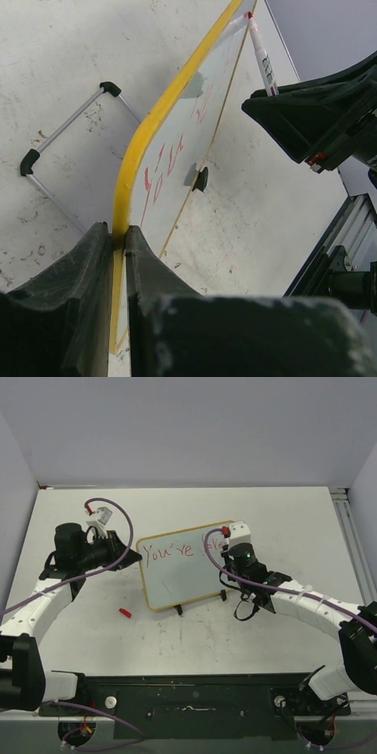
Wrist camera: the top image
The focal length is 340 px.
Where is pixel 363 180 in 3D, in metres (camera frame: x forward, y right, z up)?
(0.824, 0.379, 0.018)

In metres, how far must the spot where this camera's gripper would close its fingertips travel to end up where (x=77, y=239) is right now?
0.186

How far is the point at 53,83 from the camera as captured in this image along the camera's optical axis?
0.329 m

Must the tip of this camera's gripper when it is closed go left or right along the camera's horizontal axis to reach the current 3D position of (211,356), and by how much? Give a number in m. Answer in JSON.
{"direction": "right", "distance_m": 0.033}

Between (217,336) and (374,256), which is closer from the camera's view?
(217,336)

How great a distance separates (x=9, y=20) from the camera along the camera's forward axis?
30.7cm

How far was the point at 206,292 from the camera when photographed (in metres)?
0.425

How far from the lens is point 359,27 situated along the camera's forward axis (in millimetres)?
726

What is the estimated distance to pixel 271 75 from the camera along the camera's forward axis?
338mm

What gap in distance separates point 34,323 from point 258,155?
55.2cm

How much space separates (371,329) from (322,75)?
53.3 cm

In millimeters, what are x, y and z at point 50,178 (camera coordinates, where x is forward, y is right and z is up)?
(305, -130, 9)

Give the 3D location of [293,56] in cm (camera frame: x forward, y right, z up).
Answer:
(81.1, 22.9, 29.4)

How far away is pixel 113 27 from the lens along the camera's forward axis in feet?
1.324

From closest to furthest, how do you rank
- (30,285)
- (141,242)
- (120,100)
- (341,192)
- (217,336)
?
(217,336) < (30,285) < (141,242) < (120,100) < (341,192)

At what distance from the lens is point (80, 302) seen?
63mm

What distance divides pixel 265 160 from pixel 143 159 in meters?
0.488

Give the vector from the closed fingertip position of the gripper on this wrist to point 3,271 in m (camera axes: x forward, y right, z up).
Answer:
(0.112, -0.121, -0.050)

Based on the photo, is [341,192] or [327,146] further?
[341,192]

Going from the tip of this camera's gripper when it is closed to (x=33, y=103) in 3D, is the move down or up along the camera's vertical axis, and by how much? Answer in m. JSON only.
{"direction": "up", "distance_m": 0.101}

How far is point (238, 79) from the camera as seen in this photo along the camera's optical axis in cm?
57.9

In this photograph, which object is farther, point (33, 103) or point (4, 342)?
point (33, 103)

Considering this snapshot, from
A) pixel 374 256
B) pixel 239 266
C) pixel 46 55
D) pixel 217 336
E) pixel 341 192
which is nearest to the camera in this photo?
pixel 217 336

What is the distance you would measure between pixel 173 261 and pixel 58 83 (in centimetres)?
23.3

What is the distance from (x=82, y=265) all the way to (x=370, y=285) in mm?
591

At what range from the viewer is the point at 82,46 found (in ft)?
1.197

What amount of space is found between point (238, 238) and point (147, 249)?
39.6 centimetres
